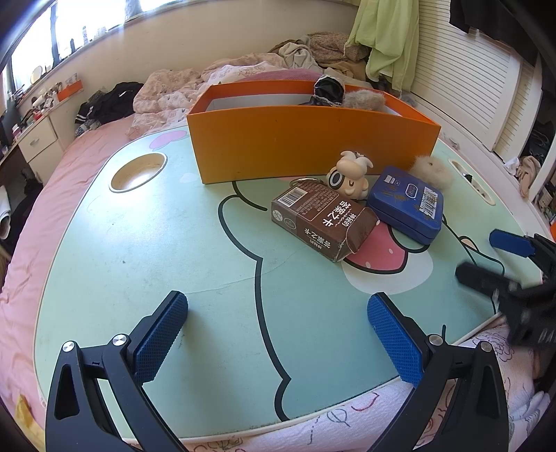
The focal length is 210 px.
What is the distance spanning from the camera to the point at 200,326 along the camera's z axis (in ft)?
0.347

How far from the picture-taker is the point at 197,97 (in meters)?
0.521

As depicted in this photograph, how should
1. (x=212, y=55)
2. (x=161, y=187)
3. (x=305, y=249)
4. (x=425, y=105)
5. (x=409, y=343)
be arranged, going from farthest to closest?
1. (x=212, y=55)
2. (x=425, y=105)
3. (x=161, y=187)
4. (x=305, y=249)
5. (x=409, y=343)

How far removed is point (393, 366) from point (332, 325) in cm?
4.5

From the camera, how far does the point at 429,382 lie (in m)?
0.041

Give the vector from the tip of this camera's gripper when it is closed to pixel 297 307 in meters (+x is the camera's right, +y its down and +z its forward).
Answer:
(0.012, 0.006, -0.016)

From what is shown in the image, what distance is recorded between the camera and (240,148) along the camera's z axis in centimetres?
15.9

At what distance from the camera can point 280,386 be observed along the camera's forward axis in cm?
8.7

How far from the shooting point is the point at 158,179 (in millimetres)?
192

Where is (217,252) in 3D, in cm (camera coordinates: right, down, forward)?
(-3.9, 1.2, 13.7)

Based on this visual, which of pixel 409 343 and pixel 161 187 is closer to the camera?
pixel 409 343

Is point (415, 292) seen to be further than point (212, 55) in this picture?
No

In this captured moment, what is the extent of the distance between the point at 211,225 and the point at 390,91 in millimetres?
1165

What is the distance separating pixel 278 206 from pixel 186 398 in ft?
0.416

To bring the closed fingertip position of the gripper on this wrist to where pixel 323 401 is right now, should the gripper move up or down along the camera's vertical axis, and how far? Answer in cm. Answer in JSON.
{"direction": "down", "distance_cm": 4.8}

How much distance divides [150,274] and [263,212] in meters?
0.094

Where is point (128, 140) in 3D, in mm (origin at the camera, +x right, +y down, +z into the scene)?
(-569, -359, 618)

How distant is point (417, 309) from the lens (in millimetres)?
108

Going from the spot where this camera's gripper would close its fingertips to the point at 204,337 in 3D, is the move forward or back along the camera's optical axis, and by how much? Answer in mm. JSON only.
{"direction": "back", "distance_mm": 28}

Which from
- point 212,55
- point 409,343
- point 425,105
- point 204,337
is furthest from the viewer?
point 212,55

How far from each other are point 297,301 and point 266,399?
5.8 cm

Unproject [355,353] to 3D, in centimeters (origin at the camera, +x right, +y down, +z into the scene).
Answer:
(4.2, 6.3, 9.6)

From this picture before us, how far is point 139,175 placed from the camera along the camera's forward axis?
207 mm

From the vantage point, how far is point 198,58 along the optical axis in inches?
33.44

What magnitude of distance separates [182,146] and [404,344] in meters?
0.283

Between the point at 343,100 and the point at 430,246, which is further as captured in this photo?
the point at 343,100

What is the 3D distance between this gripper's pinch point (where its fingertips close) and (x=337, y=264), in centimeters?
4.2
